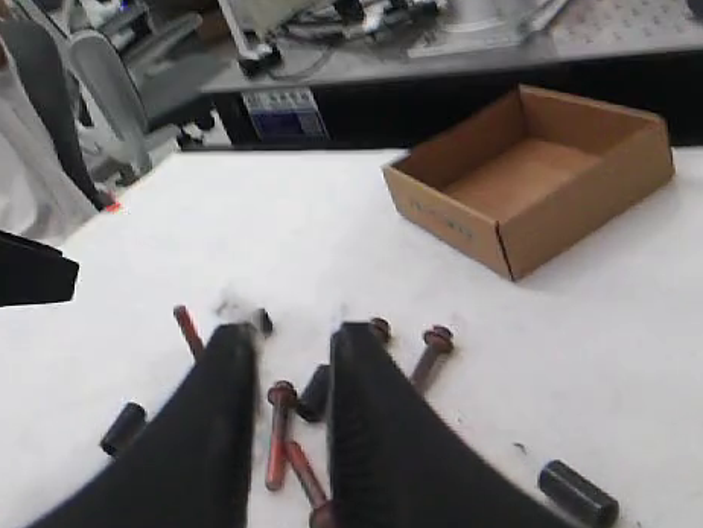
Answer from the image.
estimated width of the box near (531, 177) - 0.169 m.
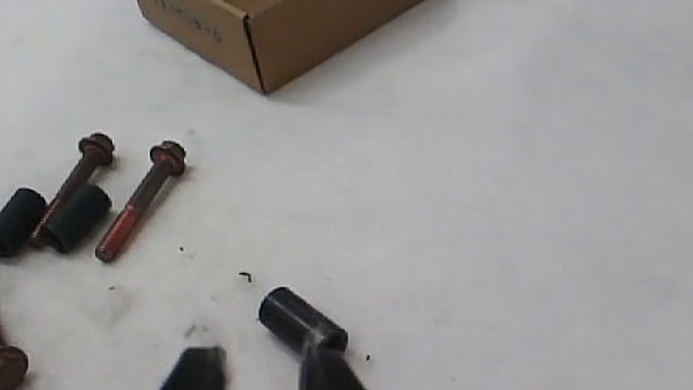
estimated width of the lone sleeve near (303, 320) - 0.018 m.
